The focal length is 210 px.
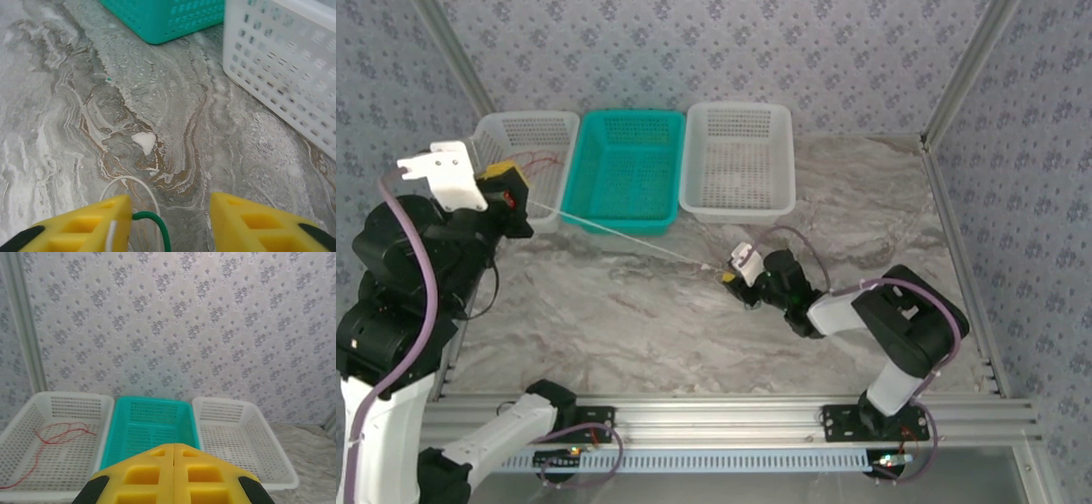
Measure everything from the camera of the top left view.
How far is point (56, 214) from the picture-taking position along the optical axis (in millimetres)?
129

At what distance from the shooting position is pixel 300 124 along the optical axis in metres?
0.178

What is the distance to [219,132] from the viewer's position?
184 millimetres

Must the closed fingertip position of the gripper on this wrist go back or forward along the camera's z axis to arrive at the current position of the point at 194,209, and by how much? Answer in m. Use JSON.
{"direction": "forward", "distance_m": 0.049}

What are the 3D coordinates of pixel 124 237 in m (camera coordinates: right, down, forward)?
(-0.018, 0.045, 0.081)

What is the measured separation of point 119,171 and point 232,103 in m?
0.129

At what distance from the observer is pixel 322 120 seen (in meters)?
0.156

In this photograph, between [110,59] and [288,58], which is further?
[110,59]

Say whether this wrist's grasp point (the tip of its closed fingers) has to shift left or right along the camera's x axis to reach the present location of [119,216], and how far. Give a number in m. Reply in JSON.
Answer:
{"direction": "left", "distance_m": 0.019}

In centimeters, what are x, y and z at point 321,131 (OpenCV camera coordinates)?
(12.4, 0.4, 16.3)

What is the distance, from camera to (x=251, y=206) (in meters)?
0.075

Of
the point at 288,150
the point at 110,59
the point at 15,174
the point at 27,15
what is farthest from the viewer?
the point at 27,15

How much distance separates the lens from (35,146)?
0.154 m

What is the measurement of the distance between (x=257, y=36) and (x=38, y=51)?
21.6 cm

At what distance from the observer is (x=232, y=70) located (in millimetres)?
210

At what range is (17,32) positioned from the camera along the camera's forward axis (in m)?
0.232

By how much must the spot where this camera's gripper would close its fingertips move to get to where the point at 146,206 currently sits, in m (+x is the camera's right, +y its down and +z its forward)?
(-0.016, 0.019, 0.046)

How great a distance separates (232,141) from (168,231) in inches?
3.62

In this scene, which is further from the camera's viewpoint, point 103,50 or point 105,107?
point 103,50

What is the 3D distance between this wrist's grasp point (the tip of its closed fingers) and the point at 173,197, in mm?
54

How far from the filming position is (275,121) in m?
0.201

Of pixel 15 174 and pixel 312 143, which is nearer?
pixel 15 174

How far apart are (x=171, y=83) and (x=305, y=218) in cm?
16.2

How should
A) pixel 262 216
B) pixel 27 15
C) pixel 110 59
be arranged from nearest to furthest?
1. pixel 262 216
2. pixel 110 59
3. pixel 27 15

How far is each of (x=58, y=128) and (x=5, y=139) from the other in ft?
0.124

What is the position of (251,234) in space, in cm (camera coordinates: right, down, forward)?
(2.4, 3.1, 5.8)

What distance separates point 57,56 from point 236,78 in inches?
7.51
